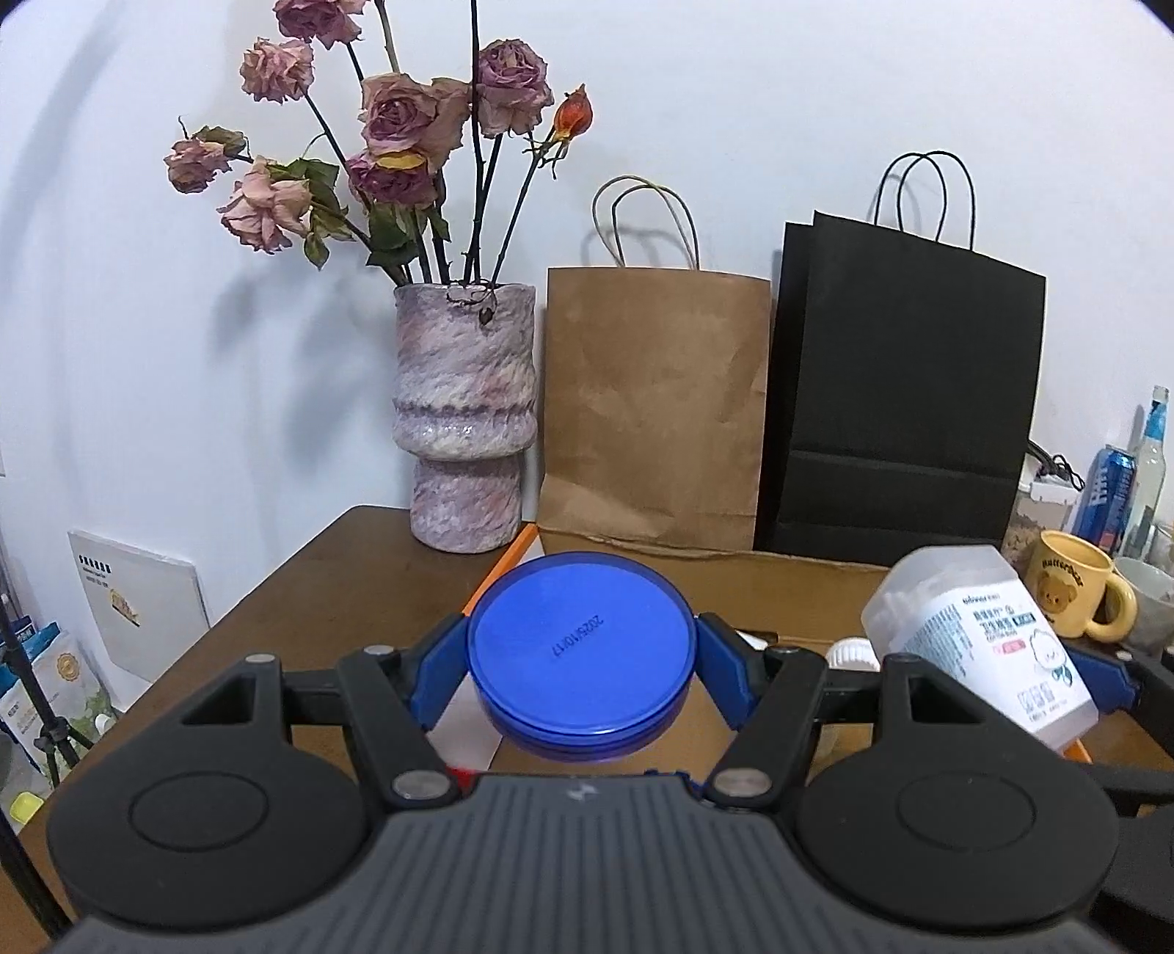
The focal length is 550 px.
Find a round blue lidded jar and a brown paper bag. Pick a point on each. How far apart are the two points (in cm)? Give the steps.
Round blue lidded jar: pixel (580, 653), depth ≈ 13.8 cm
Brown paper bag: pixel (653, 411), depth ≈ 47.7 cm
Offset in the image plane ≈ 12.8 cm
Depth offset = 47.7 − 13.8 = 33.9 cm
Straight-line distance = √(offset in the image plane² + depth offset²) = √(12.8² + 33.9²) = 36.2 cm
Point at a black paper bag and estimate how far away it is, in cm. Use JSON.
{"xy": [910, 396], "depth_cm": 40.1}
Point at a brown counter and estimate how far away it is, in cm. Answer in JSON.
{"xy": [345, 580], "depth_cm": 43.2}
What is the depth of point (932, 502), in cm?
42.4
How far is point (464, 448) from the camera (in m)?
0.44
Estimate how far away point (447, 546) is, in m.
0.49
